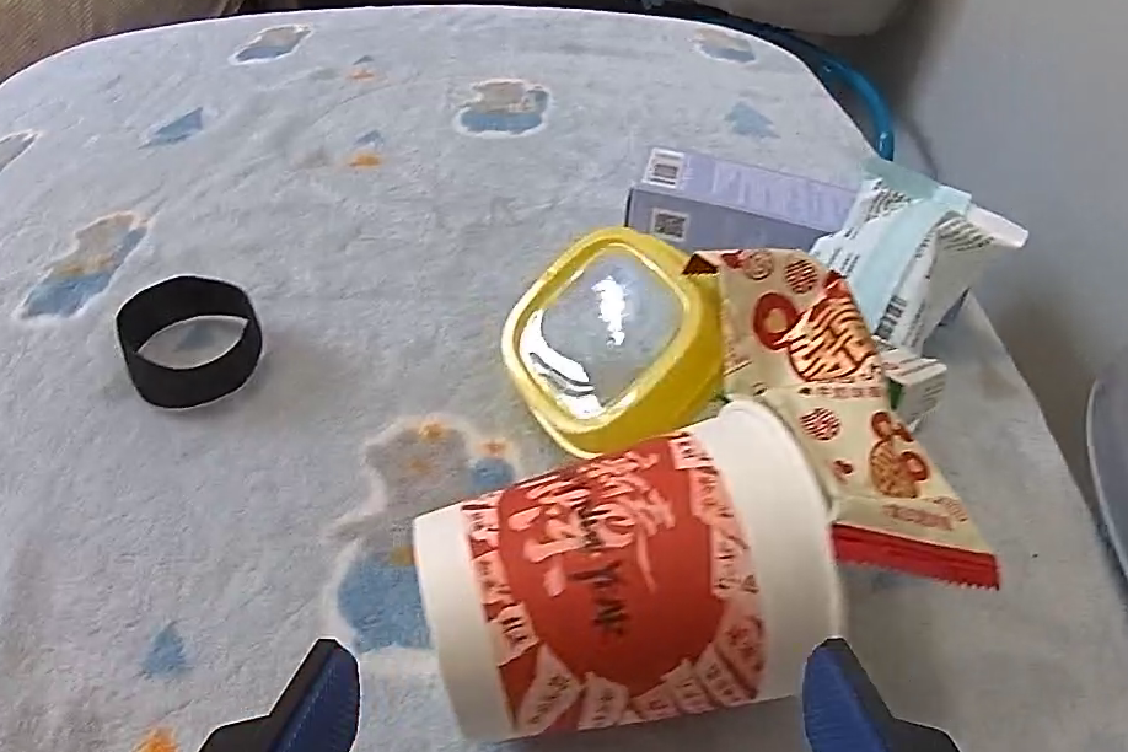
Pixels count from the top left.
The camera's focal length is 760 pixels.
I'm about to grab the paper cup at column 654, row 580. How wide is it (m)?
Roughly 0.080 m.
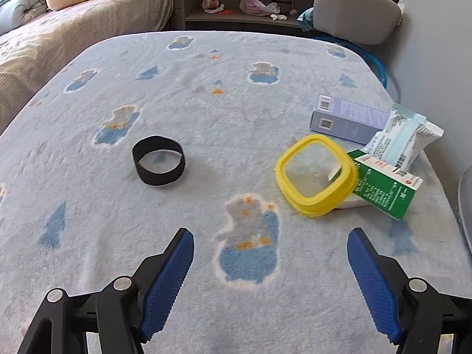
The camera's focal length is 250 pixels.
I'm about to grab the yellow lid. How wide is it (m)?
Roughly 0.067 m.
